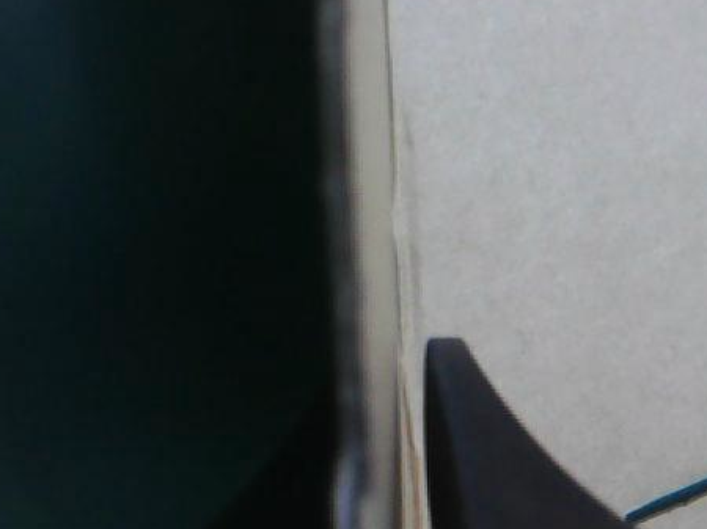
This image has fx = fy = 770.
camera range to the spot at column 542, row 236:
6.9 in
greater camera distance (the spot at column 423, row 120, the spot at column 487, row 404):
the spot at column 423, row 120
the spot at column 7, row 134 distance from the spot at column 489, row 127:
3.6 in
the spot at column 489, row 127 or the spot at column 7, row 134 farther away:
the spot at column 489, row 127
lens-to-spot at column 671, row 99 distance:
7.1 in
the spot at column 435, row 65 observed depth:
6.0 in
